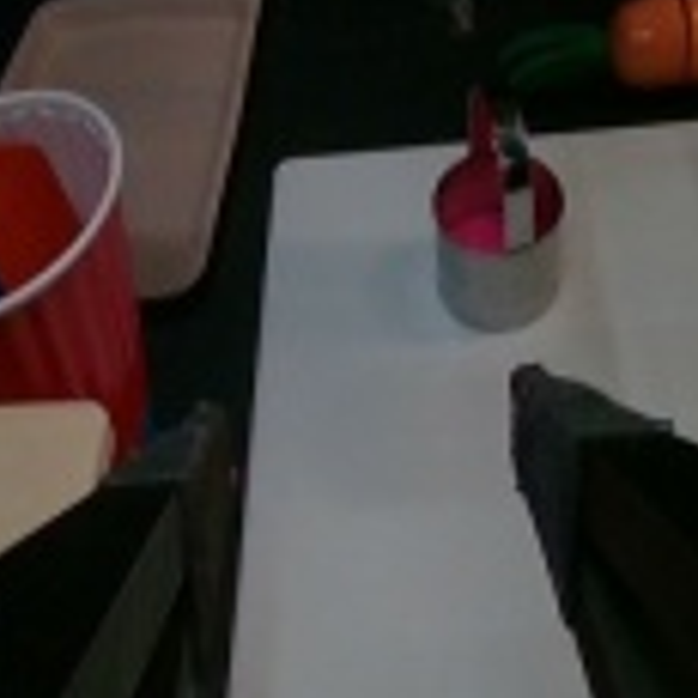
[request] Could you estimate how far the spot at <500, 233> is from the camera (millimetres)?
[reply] Roughly 404 mm.
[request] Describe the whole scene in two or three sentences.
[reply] Two dark gripper fingers reach over a white board lying on a dark surface, with a small silver cup-like container with a pink inside standing on the board. To the left are a red container with a pale rim, a beige tray-like item and part of a cream-coloured object. An orange object with a green end lies at the upper right, and the image is dim and blurry.
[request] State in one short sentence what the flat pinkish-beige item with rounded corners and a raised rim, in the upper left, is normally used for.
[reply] It looks like a tray, which is normally used for holding or carrying things.
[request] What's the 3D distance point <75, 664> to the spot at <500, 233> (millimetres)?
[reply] Roughly 340 mm.
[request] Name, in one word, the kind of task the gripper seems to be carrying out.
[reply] Manipulation
